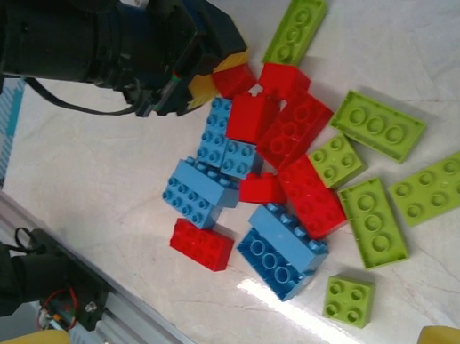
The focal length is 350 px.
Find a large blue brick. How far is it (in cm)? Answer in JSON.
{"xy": [279, 275], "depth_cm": 29.0}
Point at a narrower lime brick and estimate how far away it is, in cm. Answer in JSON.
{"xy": [303, 17], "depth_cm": 30.1}
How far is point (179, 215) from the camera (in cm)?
38.2
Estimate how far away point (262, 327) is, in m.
0.319
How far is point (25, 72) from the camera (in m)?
0.204
